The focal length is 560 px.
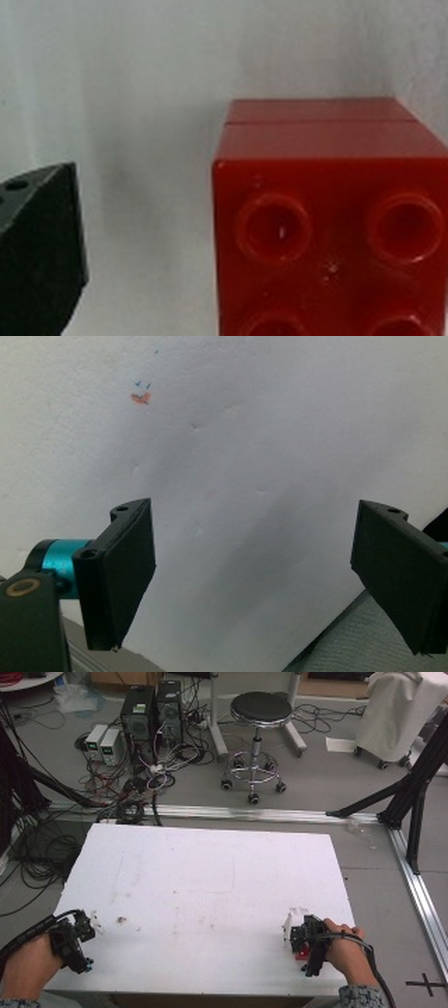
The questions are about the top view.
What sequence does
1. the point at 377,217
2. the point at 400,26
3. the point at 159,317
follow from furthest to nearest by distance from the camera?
the point at 159,317
the point at 400,26
the point at 377,217

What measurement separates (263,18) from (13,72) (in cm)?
4.8

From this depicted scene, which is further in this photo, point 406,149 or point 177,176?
point 177,176

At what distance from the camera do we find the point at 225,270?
74 mm

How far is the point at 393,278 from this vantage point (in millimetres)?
73

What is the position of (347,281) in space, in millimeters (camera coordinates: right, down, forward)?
(17, 15, 73)

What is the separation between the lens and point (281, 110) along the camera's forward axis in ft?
0.293

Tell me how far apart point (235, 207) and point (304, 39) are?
0.044m

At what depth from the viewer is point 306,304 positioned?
0.074 m

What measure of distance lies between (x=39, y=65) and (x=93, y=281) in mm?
46

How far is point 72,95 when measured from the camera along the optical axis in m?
0.108

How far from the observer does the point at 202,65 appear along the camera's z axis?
0.105m

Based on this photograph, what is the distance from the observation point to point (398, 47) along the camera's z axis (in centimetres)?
10.1

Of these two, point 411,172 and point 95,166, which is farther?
point 95,166

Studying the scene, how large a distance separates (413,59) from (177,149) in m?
0.048

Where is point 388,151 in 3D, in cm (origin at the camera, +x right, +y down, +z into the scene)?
(2.2, -0.2, 7.2)

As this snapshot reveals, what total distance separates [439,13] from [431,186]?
45 millimetres

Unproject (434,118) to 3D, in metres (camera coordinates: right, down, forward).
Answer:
(0.041, -0.010, 0.105)

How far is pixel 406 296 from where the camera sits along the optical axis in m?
0.072

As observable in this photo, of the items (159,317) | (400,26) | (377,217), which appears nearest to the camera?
(377,217)

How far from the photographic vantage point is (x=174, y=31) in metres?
0.103

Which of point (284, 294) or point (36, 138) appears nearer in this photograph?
point (284, 294)
